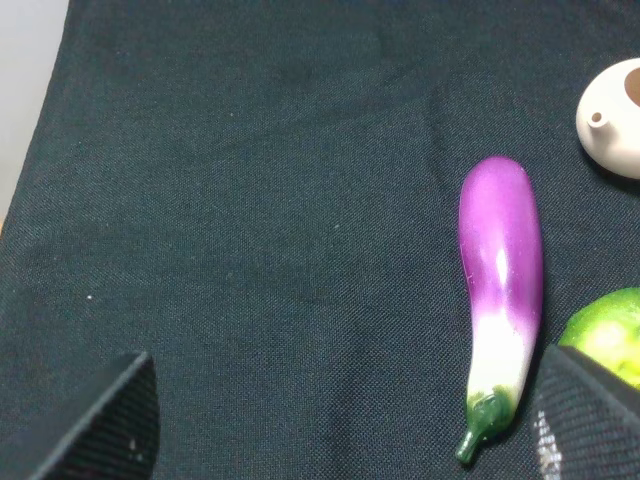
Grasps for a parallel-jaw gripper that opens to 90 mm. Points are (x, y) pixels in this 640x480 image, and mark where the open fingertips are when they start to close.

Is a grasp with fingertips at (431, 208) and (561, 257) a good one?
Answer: Yes

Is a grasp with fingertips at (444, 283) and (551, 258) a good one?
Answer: Yes

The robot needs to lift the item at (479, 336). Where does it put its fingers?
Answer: [[443, 295], [553, 306]]

